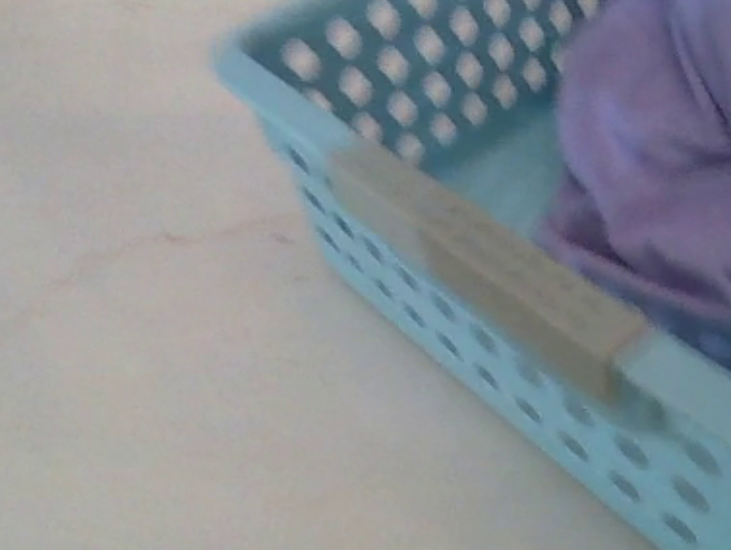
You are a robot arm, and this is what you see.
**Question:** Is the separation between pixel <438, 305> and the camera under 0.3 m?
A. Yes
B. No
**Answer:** A

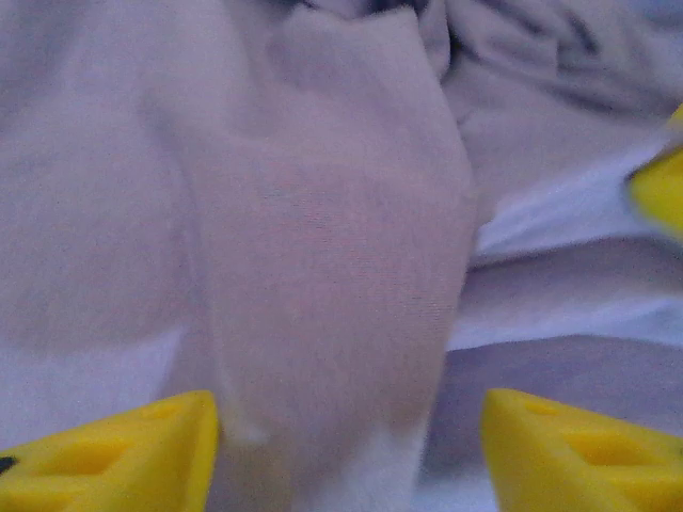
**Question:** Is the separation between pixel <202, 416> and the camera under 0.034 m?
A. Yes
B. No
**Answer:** B

